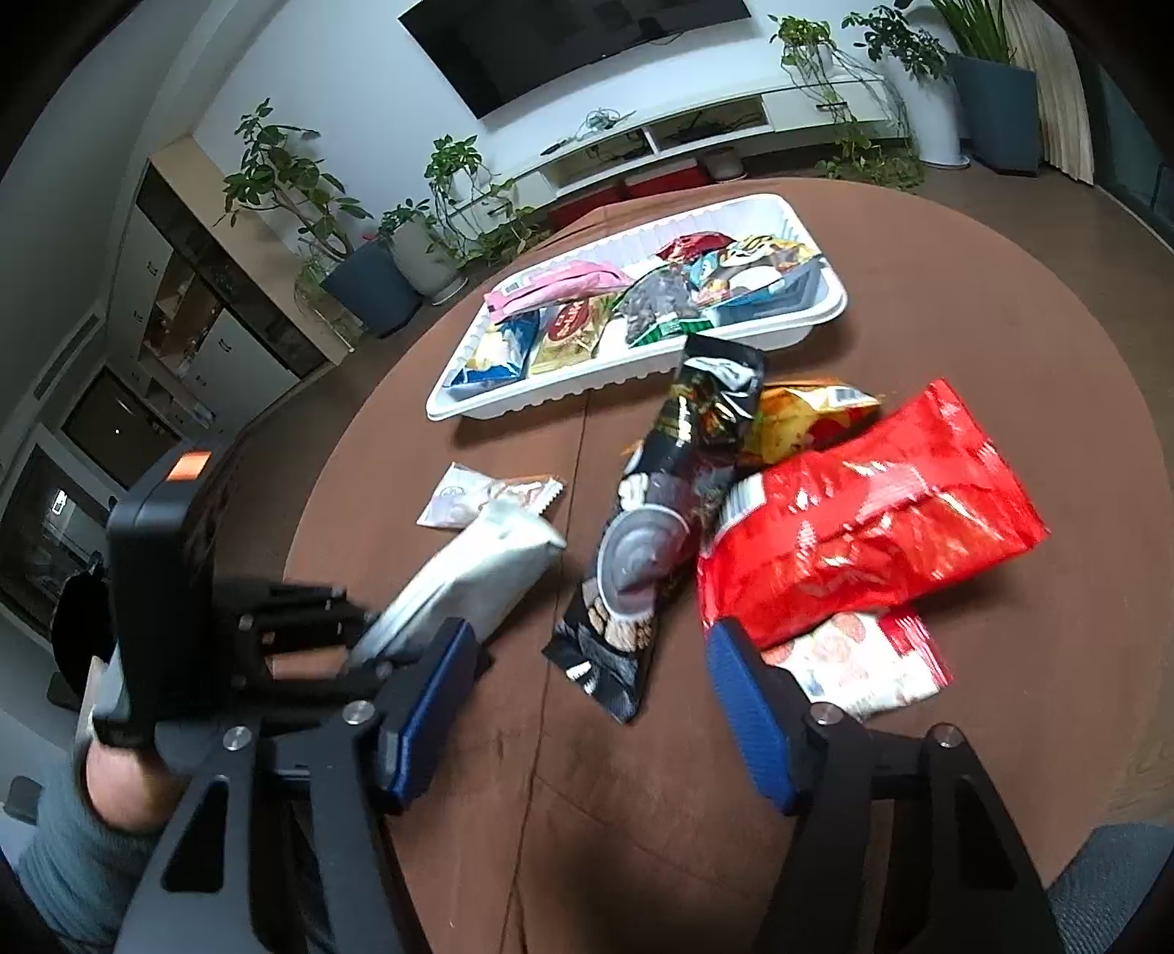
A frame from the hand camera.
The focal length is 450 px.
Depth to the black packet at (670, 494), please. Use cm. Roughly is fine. It's about 15 centimeters away.
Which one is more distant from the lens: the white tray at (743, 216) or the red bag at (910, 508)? The white tray sits farther back.
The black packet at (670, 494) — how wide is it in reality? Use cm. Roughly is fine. Close to 3 centimeters.
